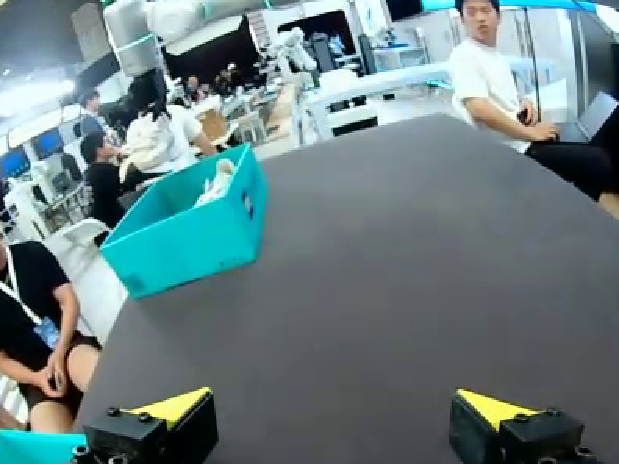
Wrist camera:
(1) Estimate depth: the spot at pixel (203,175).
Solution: 0.888 m.
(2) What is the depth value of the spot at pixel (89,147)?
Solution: 1.821 m.
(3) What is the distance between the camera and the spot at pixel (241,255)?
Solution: 0.598 m.
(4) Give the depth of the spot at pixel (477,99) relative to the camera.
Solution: 1.097 m.
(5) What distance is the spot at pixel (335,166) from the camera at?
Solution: 0.898 m.
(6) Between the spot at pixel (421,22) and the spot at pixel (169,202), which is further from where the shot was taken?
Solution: The spot at pixel (421,22).
